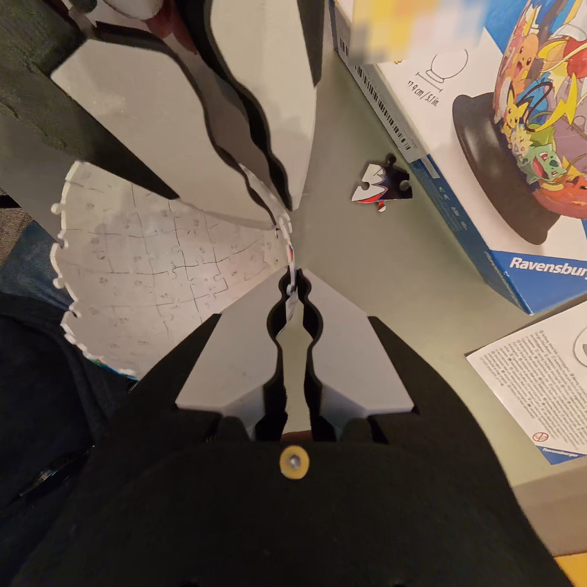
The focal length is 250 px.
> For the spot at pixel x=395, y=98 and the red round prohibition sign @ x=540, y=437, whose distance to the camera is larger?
The red round prohibition sign @ x=540, y=437 is further away.
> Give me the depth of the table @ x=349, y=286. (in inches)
Depth: 8.0 inches.
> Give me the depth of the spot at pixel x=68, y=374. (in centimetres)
Its depth is about 24.0 centimetres.
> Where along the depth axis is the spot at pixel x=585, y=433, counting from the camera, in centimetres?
The spot at pixel x=585, y=433 sits about 21.2 centimetres away.
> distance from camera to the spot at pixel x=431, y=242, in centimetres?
I'd estimate 17.9 centimetres.
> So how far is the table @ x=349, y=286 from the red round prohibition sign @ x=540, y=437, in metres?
Around 0.222 metres.
